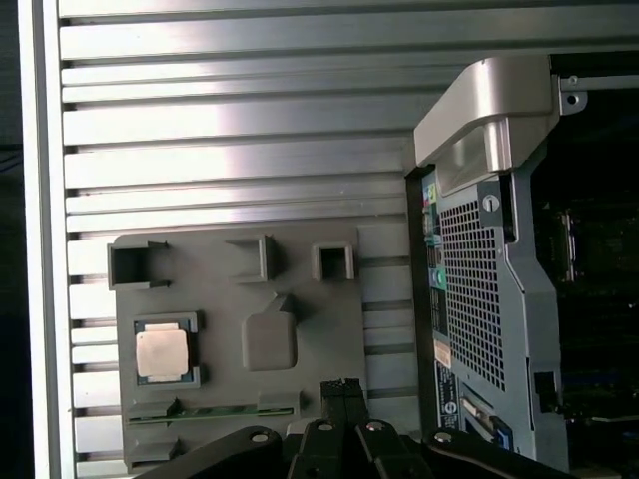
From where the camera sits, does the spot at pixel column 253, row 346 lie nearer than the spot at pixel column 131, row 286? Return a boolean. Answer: true
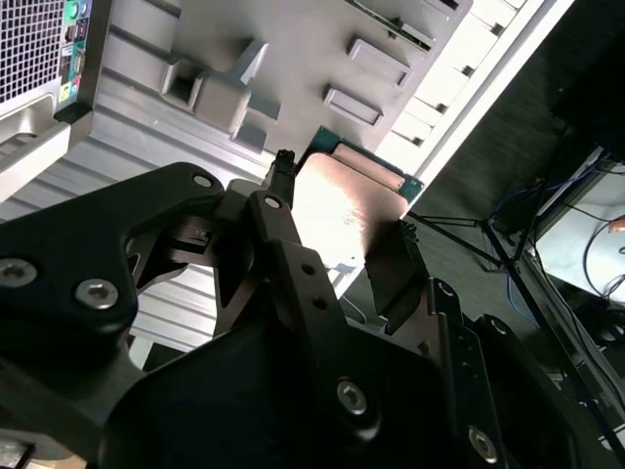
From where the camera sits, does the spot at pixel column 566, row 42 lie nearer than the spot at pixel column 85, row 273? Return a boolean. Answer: false
